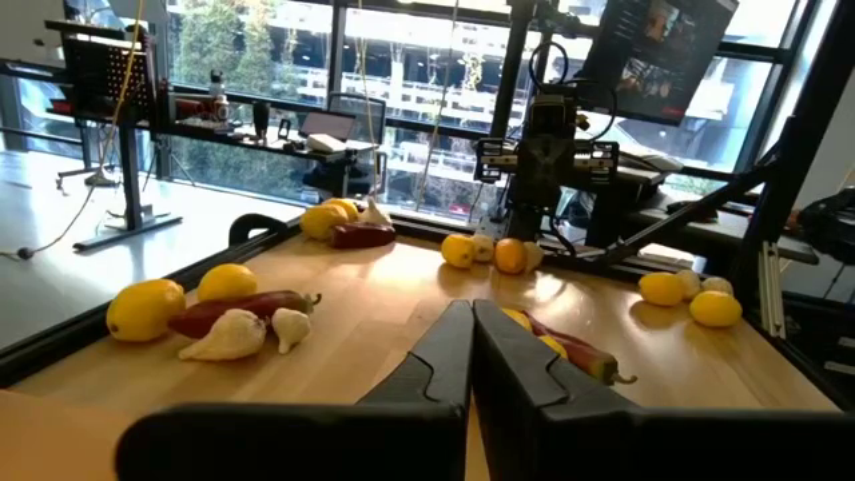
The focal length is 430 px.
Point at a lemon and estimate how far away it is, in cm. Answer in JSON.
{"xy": [147, 302], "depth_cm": 37.8}
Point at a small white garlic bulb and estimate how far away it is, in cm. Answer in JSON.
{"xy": [289, 321], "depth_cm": 40.5}
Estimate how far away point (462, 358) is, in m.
0.07
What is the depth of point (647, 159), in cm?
110.7
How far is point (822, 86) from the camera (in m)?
0.59
